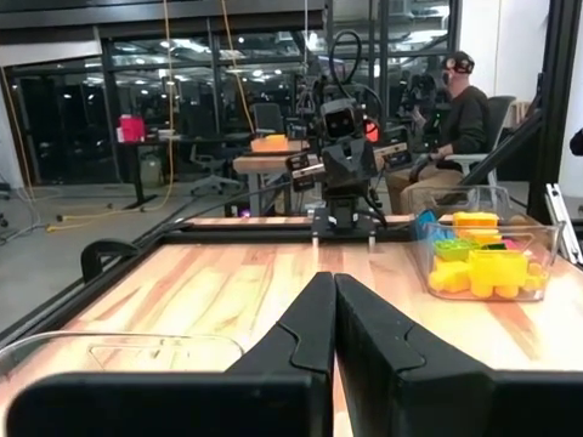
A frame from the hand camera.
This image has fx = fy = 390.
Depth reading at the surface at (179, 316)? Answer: 1.7 ft
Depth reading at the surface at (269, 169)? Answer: 7.0 ft
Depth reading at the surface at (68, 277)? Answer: 10.0 ft
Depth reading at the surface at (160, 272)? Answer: 2.2 ft
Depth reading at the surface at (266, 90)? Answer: 15.5 ft
